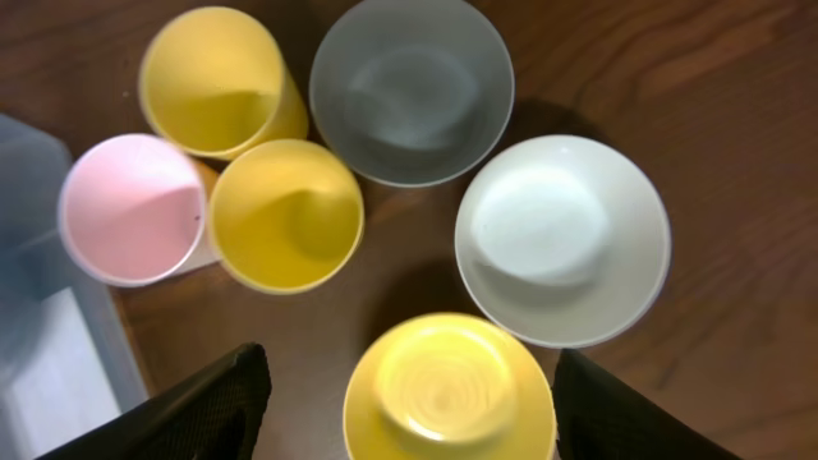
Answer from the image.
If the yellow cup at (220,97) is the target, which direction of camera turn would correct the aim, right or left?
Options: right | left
left
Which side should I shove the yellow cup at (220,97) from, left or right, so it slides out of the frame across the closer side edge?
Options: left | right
right
